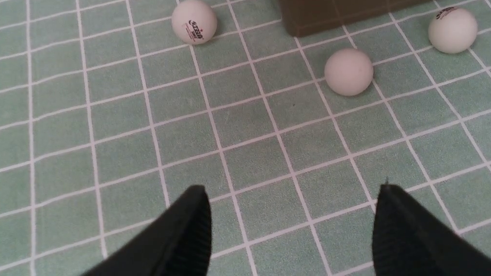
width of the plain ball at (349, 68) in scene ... 3.9 cm
